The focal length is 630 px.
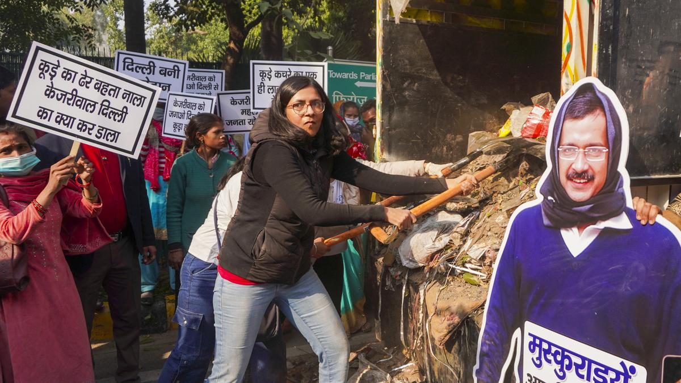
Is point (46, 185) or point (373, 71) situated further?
point (373, 71)

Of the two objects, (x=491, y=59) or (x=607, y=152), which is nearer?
(x=607, y=152)

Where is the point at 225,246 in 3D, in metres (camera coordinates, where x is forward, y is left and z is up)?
(3.08, 0.57, -0.27)

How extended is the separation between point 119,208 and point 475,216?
2412 millimetres

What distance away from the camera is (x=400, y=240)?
452cm

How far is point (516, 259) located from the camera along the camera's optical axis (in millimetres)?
2893

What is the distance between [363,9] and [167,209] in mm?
12674

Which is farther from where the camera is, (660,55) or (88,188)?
(88,188)

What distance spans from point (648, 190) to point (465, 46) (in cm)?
239

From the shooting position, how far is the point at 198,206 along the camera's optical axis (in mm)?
4914

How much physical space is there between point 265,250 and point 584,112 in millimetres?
1498

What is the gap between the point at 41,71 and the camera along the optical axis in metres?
3.58

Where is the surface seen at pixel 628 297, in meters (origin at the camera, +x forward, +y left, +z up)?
(2.37, -1.09, -0.40)

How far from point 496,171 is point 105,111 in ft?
8.11

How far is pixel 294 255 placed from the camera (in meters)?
2.95

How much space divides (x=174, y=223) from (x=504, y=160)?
250cm

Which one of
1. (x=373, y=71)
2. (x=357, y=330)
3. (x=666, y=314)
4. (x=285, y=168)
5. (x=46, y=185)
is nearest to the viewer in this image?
(x=666, y=314)

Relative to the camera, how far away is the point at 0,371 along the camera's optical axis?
325 cm

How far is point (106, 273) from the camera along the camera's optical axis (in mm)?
4238

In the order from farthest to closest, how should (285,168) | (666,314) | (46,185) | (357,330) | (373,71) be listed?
1. (373,71)
2. (357,330)
3. (46,185)
4. (285,168)
5. (666,314)

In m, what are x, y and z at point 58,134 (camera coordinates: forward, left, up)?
(3.57, 1.61, 0.32)

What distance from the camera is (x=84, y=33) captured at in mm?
14938

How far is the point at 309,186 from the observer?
2.77 m
